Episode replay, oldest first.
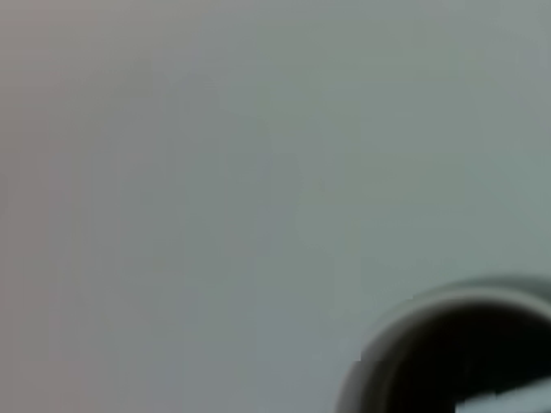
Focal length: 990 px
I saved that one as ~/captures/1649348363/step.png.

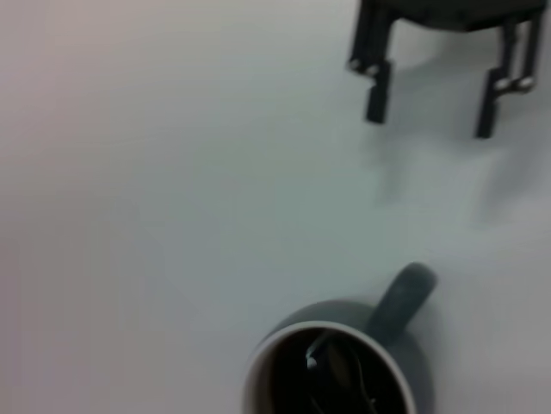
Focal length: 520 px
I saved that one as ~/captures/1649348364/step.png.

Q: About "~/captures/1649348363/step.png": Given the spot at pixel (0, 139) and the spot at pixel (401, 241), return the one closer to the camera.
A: spot at pixel (401, 241)
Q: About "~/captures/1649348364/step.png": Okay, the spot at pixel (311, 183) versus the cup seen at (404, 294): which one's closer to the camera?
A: cup seen at (404, 294)
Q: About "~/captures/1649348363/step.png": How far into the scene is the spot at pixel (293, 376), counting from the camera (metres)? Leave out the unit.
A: 0.346
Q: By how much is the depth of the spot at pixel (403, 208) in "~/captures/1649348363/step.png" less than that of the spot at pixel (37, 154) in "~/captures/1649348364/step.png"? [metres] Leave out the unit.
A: 0.057
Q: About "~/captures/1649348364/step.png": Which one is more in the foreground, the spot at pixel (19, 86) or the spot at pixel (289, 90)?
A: spot at pixel (289, 90)
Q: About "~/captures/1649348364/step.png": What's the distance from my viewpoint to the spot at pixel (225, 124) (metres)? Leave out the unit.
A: 0.351
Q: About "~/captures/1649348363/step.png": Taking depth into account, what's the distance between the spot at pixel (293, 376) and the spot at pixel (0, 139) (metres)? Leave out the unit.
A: 0.160
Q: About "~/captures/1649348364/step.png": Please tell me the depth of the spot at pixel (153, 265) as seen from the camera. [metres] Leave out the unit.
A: 0.355
